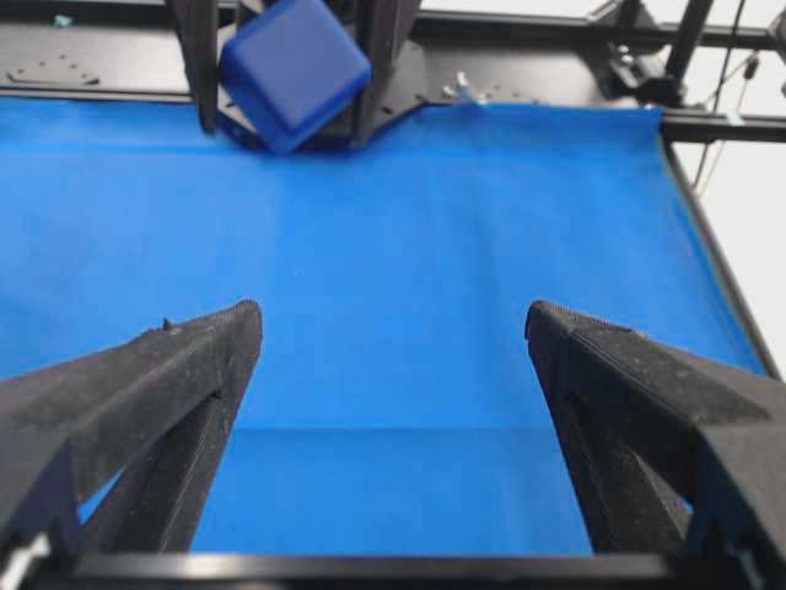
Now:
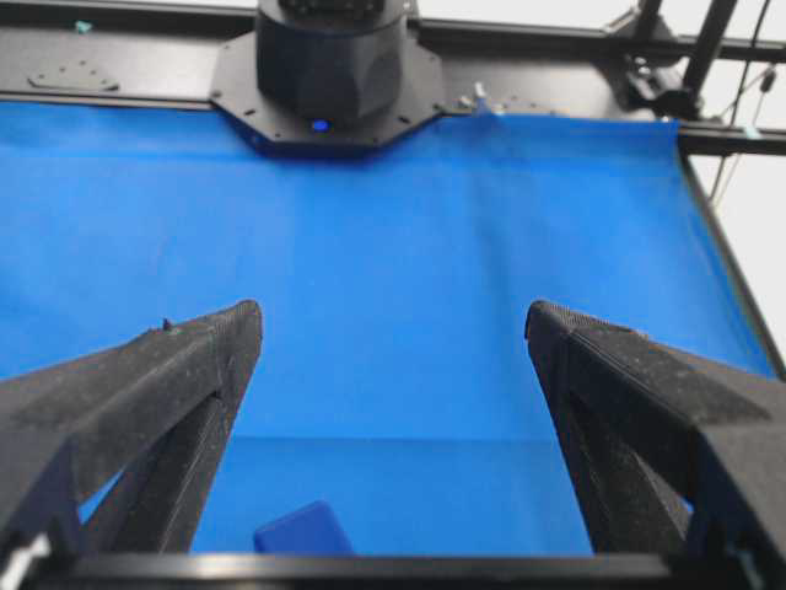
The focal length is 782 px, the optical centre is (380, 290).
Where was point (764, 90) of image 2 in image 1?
[747, 77]
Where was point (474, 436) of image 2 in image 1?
[460, 428]
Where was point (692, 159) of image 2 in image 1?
[675, 146]
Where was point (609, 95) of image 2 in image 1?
[592, 83]
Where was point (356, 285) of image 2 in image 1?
[341, 278]
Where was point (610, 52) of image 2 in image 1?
[593, 40]
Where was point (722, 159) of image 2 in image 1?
[705, 146]
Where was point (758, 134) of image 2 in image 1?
[740, 121]
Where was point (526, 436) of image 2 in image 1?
[512, 427]
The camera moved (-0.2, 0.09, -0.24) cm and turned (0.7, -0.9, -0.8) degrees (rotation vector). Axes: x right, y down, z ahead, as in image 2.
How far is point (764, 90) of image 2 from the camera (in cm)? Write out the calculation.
Same point in image 1: (747, 77)
Lens distortion: small
Without the rotation = (747, 77) rotated by (-0.7, 0.9, 0.8) degrees = (764, 91)
Disparity in y = 91 - 90 = 1 px, too small to triangulate
Depth by eye ≈ 72.9 cm
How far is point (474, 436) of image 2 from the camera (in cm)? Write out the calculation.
Same point in image 1: (460, 428)
Lens distortion: small
Without the rotation = (460, 428) rotated by (-0.7, 0.9, 0.8) degrees = (471, 439)
Disparity in x = 471 - 474 = -3 px, too small to triangulate
Depth by eye ≈ 46.0 cm
